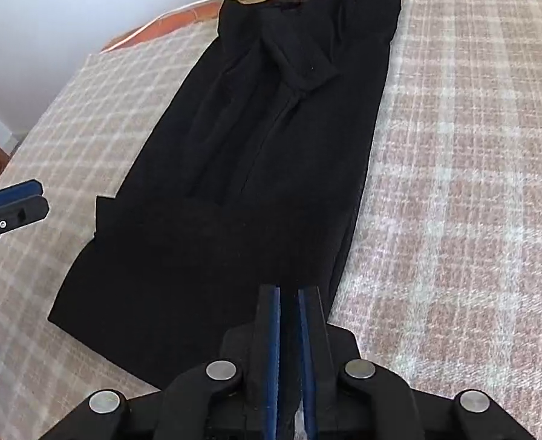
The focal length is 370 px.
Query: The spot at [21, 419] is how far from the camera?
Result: The depth is 230 millimeters.
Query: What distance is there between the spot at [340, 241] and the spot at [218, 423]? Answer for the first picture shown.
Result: 152 millimeters or so.
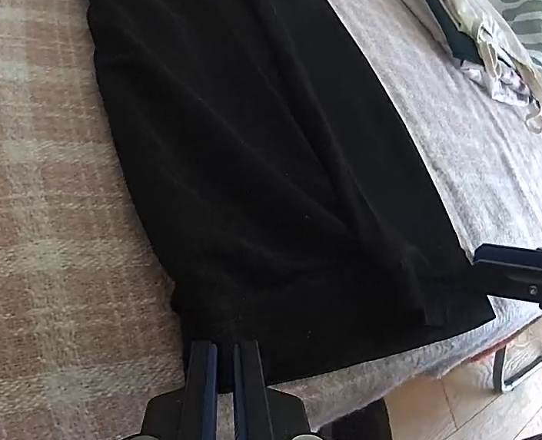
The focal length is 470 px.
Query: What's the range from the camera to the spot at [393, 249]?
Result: Looks like 218 millimeters.
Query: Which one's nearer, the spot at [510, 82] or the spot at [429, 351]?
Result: Pretty sure it's the spot at [429, 351].
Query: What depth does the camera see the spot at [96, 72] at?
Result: About 177 millimeters.
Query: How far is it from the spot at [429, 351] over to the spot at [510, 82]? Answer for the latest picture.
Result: Close to 461 millimeters.
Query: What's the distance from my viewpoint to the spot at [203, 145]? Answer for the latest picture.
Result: Roughly 185 millimeters.
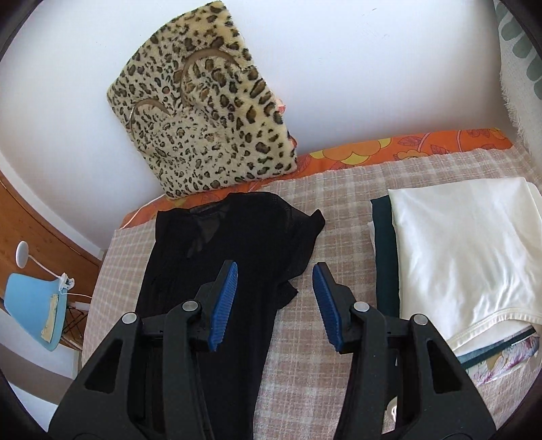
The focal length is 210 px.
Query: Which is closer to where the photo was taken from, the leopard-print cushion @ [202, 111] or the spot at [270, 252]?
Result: The spot at [270, 252] is nearer the lens.
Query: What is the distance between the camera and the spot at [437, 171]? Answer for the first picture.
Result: I'd estimate 214 millimeters.
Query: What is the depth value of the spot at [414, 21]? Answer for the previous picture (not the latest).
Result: The depth is 511 millimeters.
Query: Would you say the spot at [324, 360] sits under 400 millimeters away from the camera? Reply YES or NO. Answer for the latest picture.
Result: YES.
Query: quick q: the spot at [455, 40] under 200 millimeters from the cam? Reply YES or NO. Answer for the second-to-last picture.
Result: NO.
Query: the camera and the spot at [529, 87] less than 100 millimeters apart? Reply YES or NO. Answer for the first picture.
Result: NO.
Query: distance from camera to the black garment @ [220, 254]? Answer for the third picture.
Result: Depth: 311 millimeters.
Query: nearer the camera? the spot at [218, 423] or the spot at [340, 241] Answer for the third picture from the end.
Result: That would be the spot at [218, 423].
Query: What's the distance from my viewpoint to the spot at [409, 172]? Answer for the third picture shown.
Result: Roughly 261 millimeters from the viewpoint.
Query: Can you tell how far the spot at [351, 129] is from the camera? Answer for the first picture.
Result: The camera is 247 millimeters from the spot at [351, 129].
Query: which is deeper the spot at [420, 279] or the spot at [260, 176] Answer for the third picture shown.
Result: The spot at [260, 176] is more distant.
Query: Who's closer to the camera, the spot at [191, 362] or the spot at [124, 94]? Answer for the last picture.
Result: The spot at [191, 362], I think.
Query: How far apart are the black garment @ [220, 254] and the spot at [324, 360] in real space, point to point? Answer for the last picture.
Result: Close to 212 millimeters.
